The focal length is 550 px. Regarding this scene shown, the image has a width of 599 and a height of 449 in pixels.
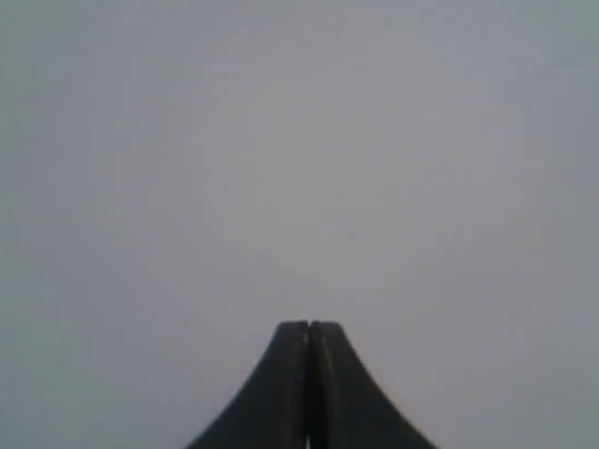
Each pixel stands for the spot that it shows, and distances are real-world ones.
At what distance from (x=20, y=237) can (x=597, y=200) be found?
38.5 cm

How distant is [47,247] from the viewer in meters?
0.371

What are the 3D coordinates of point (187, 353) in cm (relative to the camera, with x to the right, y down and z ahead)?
(-8.2, 9.5, 40.8)

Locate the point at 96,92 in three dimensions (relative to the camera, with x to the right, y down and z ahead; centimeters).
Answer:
(-12.2, -8.0, 33.6)

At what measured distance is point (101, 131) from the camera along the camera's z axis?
344 millimetres

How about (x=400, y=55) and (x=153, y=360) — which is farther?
(x=153, y=360)

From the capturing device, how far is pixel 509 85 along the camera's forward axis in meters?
0.339

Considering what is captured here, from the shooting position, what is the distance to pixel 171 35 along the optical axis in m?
0.325

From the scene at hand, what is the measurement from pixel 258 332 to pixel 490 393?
19.1 cm

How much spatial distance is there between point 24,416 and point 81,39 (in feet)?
0.935

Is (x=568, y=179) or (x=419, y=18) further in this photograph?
(x=568, y=179)

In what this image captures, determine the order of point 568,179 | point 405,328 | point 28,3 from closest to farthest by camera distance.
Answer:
point 28,3
point 568,179
point 405,328

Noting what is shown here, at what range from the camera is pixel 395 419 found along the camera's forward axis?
0.078 metres

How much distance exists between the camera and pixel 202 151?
350 mm

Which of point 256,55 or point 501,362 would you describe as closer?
point 256,55

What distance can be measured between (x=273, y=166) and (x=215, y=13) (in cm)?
9.8

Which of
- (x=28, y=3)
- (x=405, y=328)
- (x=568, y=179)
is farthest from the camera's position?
(x=405, y=328)

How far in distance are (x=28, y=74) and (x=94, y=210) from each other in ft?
0.296

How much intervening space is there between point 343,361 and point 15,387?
396 millimetres

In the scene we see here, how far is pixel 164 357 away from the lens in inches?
16.08

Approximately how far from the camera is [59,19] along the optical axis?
32.1 centimetres

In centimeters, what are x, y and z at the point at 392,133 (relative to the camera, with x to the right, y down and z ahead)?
(6.0, -5.8, 35.0)

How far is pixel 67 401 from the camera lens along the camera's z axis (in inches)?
16.64
